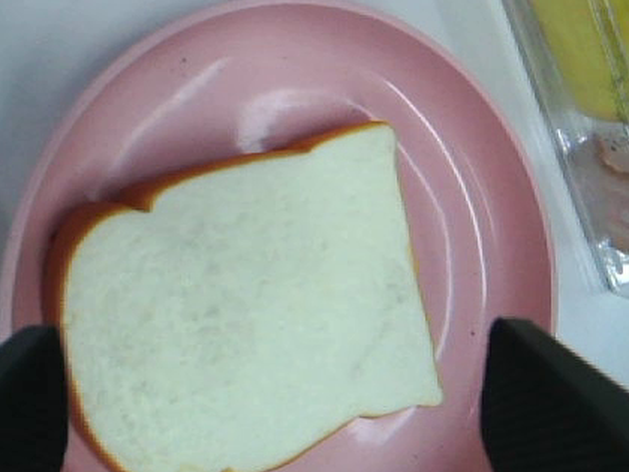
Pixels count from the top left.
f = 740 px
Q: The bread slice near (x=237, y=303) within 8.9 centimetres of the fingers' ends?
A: no
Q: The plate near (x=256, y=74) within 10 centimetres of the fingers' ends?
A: no
